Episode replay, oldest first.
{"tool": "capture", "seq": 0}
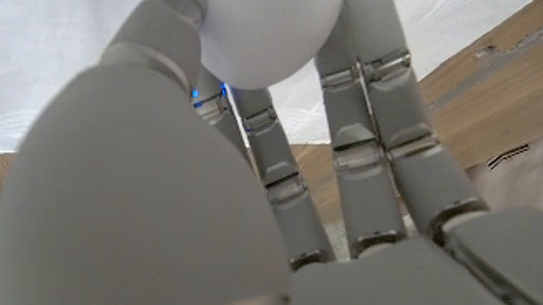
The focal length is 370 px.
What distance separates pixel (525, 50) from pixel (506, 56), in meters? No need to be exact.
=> Straight line: 0.01 m.
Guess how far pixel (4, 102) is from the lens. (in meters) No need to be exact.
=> That's 0.20 m.
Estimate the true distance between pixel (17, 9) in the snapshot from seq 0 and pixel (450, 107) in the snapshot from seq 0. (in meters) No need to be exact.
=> Around 0.35 m.
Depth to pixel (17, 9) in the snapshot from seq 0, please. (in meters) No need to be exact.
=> About 0.15 m.
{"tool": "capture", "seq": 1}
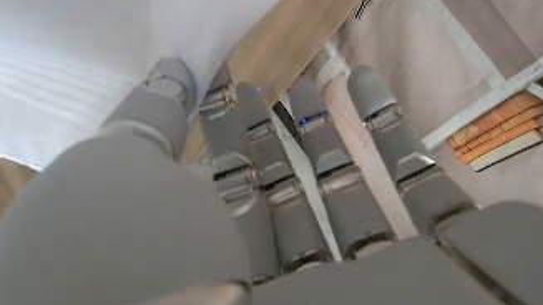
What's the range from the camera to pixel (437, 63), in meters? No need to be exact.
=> I'd say 0.56 m.
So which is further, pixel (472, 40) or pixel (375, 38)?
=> Pixel (375, 38) sits farther back.
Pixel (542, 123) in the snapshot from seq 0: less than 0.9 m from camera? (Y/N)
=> Y
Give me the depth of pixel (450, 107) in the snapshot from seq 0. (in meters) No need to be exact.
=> Its depth is about 0.36 m.
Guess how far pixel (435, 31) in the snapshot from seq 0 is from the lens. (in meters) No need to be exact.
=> 0.24 m from the camera.
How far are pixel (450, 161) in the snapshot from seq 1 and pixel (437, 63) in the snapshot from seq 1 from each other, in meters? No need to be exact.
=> I'd say 0.14 m.
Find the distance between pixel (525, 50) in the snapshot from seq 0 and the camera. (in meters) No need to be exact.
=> The depth is 0.29 m.
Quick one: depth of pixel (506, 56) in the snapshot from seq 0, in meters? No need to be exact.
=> Approximately 0.30 m.
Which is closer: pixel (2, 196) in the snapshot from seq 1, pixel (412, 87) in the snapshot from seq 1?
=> Pixel (2, 196) in the snapshot from seq 1, it seems.
